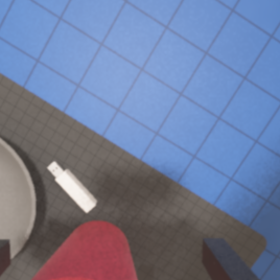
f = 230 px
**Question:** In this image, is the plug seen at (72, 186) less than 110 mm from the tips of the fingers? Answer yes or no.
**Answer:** yes

